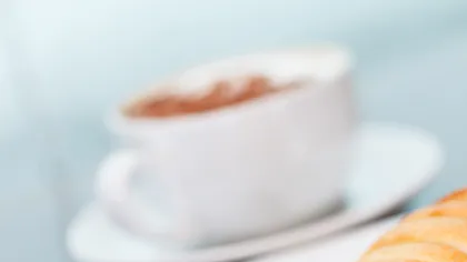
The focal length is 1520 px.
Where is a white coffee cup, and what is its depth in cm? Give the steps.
Pixel: (235, 153)
Endpoints: (106, 209), (353, 102)
Size in the image = √((353 - 106)² + (209 - 102)²) = 269 px
True size ≈ 10.9 cm
Distance from the camera = focal length · true size / size in the image = 1520 · 10.9 / 269 = 61.6 cm
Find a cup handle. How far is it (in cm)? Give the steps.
Pixel: (128, 199)
Endpoints: (105, 159), (164, 239)
Size in the image = √((164 - 105)² + (239 - 159)²) = 99 px
True size ≈ 4.0 cm
Distance from the camera = focal length · true size / size in the image = 1520 · 4.0 / 99 = 61.4 cm
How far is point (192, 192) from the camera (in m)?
0.610
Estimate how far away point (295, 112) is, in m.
0.612
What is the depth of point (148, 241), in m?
0.640
